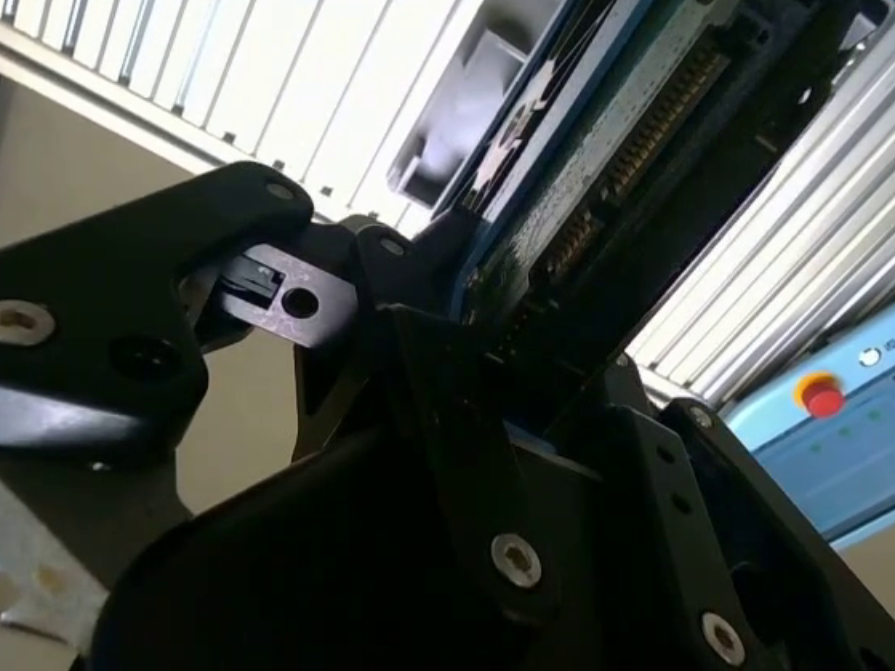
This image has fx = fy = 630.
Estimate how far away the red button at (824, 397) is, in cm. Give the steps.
Real size ~ 3.0 cm
Edges: (806, 409), (839, 389)
Size in pixels = sqrt((839 - 806)**2 + (409 - 389)**2) = 39 px
Depth = focal length * real size / size in pixels = 630 * 3.0 / 39 = 48.5 cm
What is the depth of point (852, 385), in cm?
52.0
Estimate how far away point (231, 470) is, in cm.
172.0
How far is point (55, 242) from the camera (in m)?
0.074
